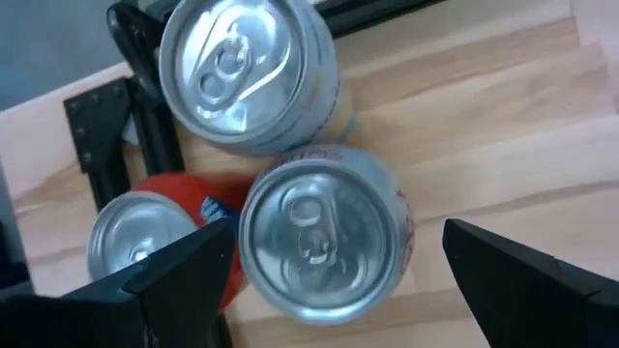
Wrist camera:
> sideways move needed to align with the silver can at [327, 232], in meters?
0.005 metres to the left
